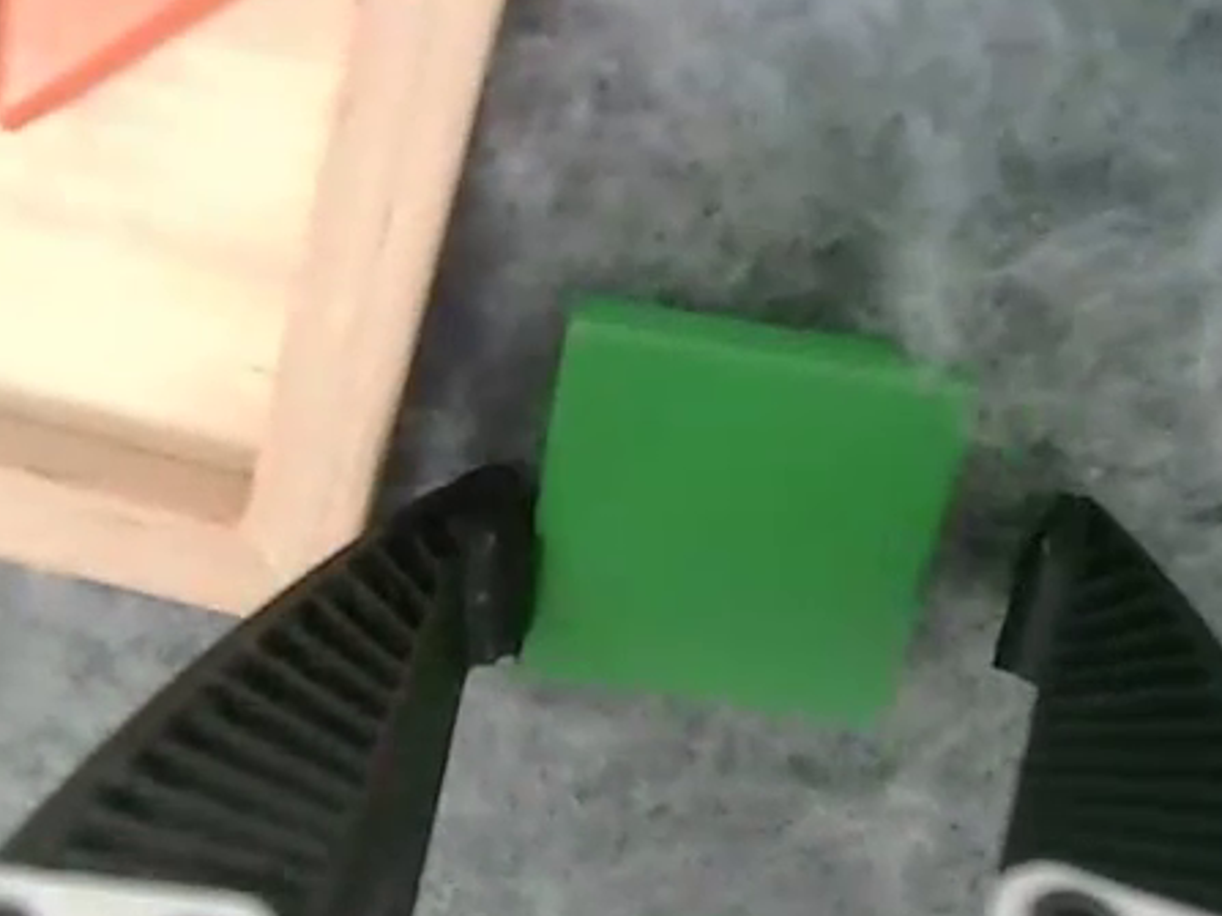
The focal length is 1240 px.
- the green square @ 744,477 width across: 34 millimeters
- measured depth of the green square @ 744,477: 107 millimeters
